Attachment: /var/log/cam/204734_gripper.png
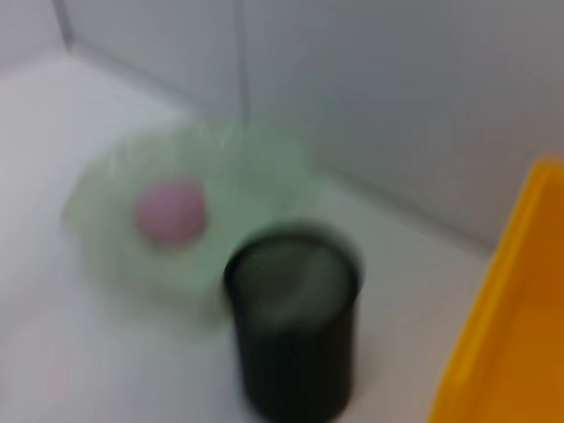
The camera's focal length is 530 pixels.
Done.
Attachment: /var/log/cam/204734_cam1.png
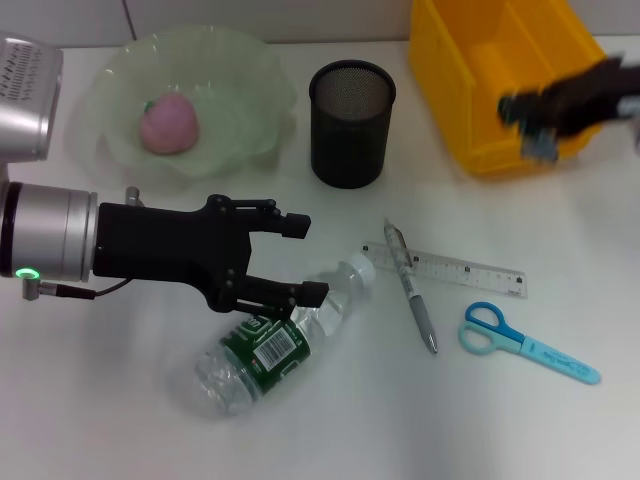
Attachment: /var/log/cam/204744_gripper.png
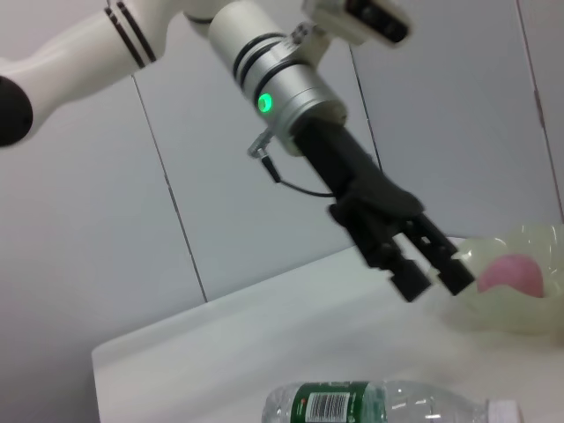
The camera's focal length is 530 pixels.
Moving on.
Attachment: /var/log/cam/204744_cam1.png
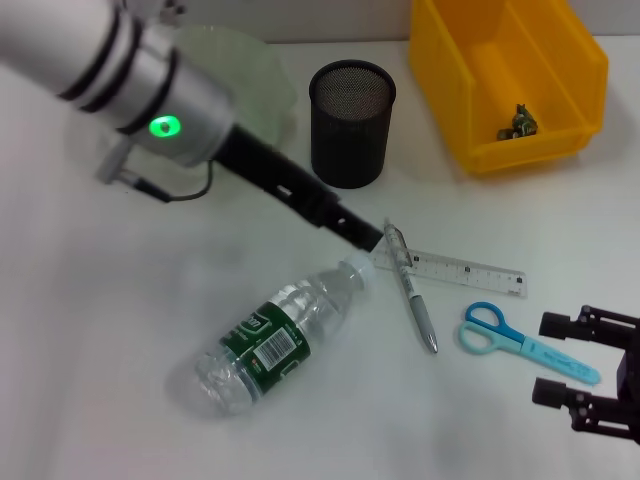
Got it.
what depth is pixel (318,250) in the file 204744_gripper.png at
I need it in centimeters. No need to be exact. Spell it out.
One hundred two centimetres.
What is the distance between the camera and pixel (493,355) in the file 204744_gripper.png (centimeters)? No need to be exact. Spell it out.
Forty-nine centimetres.
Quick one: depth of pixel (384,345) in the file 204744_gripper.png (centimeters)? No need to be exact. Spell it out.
Fifty-eight centimetres.
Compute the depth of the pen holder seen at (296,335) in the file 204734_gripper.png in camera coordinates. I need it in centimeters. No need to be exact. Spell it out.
Twenty-nine centimetres.
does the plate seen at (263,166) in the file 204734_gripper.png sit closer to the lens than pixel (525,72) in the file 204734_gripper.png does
No.
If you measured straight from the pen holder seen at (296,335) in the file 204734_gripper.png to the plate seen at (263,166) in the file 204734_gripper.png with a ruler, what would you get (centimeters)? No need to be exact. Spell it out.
Twenty-five centimetres.
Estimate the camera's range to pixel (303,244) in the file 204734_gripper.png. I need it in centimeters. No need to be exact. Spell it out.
Thirty-five centimetres.
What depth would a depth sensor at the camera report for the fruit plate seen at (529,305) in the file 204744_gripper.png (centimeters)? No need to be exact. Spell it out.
Forty-nine centimetres.
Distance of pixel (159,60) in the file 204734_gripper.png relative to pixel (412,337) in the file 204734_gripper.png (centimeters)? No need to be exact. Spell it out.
Forty-eight centimetres.
